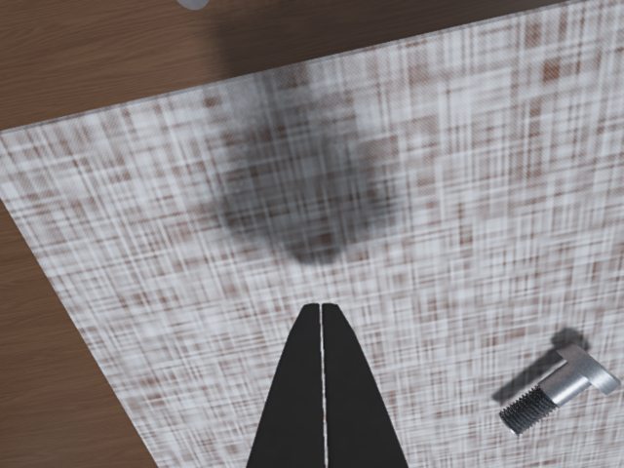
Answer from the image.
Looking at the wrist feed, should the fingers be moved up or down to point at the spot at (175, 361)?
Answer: Down
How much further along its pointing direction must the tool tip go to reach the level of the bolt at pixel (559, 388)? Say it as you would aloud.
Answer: One centimetre
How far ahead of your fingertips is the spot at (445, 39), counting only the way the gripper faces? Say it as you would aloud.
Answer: Four centimetres
